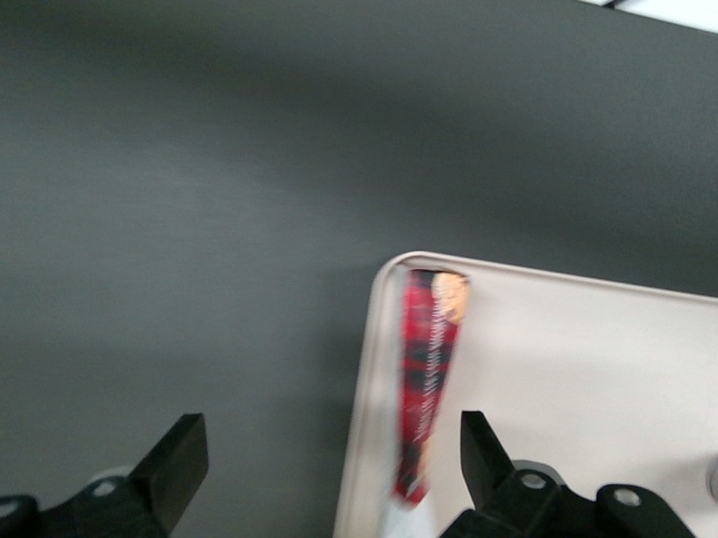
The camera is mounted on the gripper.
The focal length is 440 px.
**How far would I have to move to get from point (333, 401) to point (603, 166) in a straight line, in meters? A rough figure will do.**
0.30 m or so.

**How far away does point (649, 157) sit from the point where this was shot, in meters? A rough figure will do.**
Roughly 0.37 m from the viewpoint.

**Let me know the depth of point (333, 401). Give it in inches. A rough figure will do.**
14 in or so.

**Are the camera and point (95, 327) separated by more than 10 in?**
Yep.

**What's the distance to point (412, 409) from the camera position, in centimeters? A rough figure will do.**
Somewhere near 26 cm.

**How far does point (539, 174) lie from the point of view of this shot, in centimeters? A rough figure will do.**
Somewhere near 36 cm.

